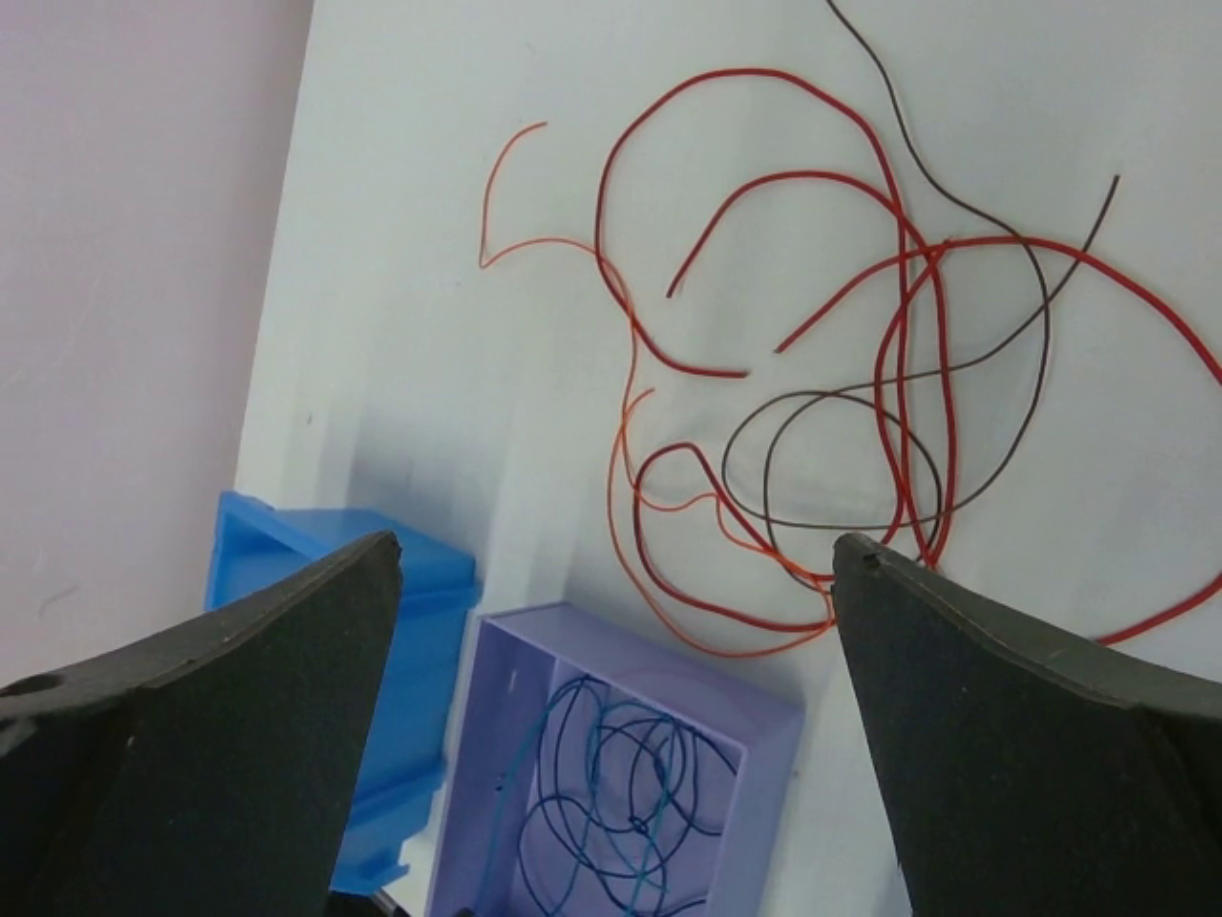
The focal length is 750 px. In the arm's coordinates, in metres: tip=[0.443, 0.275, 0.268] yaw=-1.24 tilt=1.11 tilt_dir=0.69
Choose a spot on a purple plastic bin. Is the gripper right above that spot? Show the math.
Purple plastic bin: pixel (548, 631)
Where the gripper would land: (926, 543)
Error right in the image ≈ -0.187 m
Error up in the image ≈ -0.047 m
Image right, in the arm's axes = (cos(yaw), sin(yaw)) = (cos(-1.24), sin(-1.24)) = (0.325, -0.946)
Image up, in the arm's axes = (-sin(yaw), cos(yaw)) = (0.946, 0.325)
Move = error right × image right + error up × image up = -0.187 × (0.325, -0.946) + (-0.047) × (0.946, 0.325) = (-0.105, 0.162) m
Target = tip + move = (0.443, 0.275) + (-0.105, 0.162) = (0.338, 0.437) m
Length of the move = √((-0.105)² + 0.162²) = 0.193 m
Lined up (within 0.02 m)? 0.193 ≥ 0.02, so no
